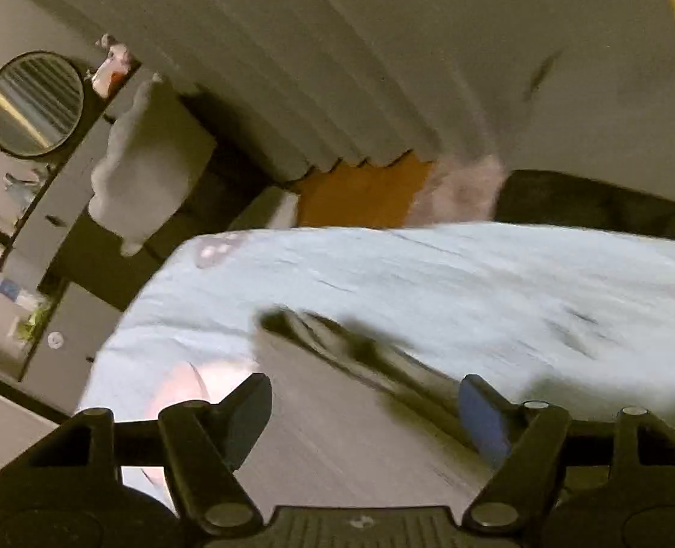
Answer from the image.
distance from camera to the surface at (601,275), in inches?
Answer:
8.1 in
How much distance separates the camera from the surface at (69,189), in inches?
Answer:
49.9 in
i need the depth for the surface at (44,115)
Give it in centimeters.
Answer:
143.2 cm
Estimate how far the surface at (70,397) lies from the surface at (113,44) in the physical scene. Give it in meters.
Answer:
1.255 m
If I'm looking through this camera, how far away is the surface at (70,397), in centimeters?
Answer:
130.8 cm
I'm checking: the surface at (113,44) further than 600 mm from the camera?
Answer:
Yes
